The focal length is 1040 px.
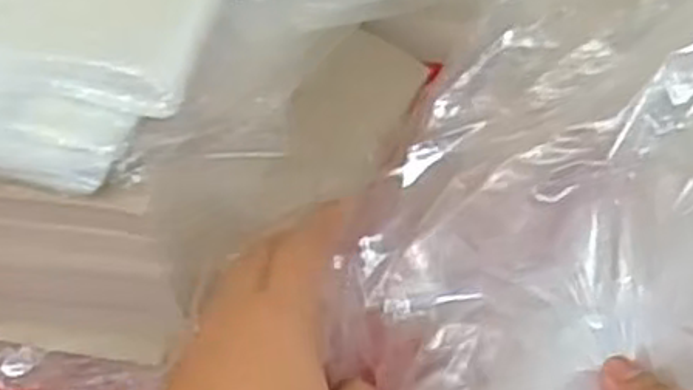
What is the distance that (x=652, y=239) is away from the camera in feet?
1.410

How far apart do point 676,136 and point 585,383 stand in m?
0.113

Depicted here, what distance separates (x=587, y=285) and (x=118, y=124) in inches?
8.45

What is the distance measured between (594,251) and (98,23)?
9.45 inches

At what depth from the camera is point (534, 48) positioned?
19.44 inches

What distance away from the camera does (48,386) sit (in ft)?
1.666

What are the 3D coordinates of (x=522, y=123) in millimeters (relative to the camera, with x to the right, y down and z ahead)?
(82, -33, 482)

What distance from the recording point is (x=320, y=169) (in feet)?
2.032

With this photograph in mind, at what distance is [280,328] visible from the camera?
15.18 inches

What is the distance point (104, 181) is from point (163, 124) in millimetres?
34

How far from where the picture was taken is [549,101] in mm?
482

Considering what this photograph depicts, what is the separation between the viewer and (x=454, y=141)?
19.24 inches

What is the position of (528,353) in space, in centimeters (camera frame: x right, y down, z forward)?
(7.8, 6.8, 44.1)

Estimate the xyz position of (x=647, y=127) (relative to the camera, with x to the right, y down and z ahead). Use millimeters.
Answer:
(126, -28, 429)

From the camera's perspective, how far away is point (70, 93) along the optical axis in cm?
44.0

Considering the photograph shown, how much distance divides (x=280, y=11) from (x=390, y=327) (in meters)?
0.157

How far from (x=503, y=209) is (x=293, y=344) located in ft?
0.482

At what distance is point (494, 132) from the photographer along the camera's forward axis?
486mm
